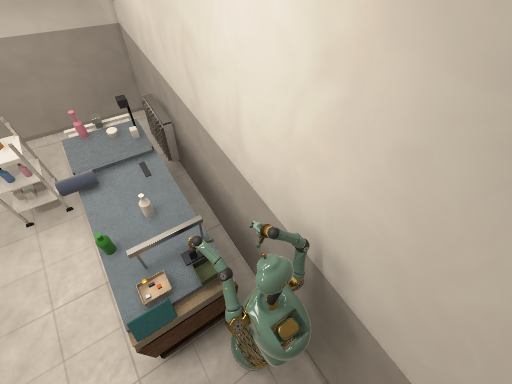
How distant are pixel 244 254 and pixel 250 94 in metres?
1.756

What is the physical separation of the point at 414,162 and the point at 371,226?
0.316 meters

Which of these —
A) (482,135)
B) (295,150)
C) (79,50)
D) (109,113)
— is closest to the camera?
(482,135)

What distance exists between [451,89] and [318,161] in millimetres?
515

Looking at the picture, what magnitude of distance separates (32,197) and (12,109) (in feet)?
4.369

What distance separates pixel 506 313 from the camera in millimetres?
654

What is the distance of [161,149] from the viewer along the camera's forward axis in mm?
3501

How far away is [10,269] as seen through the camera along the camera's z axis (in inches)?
93.62

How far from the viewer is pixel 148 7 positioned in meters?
1.955

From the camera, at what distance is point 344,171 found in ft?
3.044

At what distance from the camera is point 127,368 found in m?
2.016

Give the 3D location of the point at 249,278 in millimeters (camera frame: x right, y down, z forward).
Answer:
(-66, 884, 2540)

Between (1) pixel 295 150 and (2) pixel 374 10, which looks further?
(1) pixel 295 150

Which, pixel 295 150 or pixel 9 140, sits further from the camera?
pixel 9 140

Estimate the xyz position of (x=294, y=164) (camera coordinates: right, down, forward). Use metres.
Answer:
(0.182, -0.130, 1.178)

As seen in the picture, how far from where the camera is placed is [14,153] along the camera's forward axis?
2165mm

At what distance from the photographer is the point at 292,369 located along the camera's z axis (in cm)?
211.5

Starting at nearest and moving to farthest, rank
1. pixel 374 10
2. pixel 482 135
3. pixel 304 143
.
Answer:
pixel 482 135 < pixel 374 10 < pixel 304 143

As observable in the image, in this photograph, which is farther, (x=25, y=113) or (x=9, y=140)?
(x=25, y=113)

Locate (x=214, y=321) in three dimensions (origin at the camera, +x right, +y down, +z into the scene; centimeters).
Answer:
(-36.3, 113.1, 217.1)

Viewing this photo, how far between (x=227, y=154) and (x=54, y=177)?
224.7 cm

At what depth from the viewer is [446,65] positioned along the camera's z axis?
0.545 m

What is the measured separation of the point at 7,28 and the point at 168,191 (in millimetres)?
2498
